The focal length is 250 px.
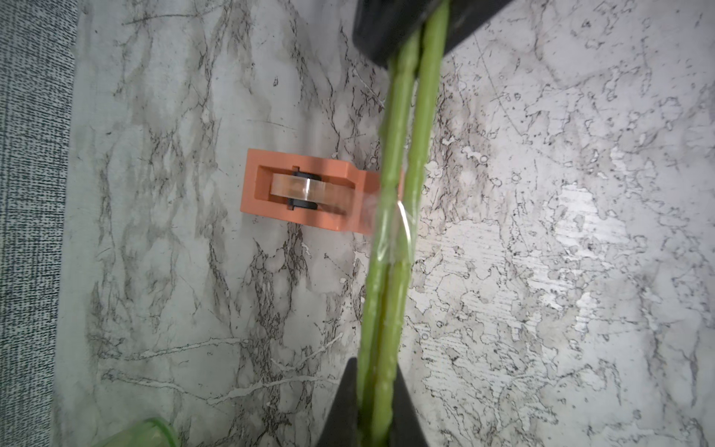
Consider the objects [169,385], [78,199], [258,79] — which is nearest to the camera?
[258,79]

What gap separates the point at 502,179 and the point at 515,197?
0.052 ft

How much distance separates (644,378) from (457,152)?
19.1 cm

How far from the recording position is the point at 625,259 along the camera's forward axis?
0.169 metres

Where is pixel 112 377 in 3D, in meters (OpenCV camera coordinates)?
(-0.279, 0.154, 0.275)

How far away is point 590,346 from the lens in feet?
0.571

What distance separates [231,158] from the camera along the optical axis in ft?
0.786

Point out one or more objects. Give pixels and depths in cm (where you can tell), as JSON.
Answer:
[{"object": "stems", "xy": [393, 155], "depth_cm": 6.3}, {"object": "tape dispenser", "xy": [251, 189], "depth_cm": 17.0}, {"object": "marble table", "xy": [542, 239], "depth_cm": 18.1}, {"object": "clear wrap", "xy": [397, 229]}]

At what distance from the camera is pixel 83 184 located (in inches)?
11.11

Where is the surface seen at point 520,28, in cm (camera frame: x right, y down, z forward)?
(11.3, -13.8, 18.3)

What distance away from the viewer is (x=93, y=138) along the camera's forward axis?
278mm

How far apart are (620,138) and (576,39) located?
0.072 meters

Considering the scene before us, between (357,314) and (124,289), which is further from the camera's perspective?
(124,289)

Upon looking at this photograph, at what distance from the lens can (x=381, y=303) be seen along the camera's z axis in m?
0.067

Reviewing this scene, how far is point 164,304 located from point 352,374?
27.2 centimetres

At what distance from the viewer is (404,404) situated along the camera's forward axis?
7.0 cm

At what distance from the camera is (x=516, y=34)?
0.184 metres
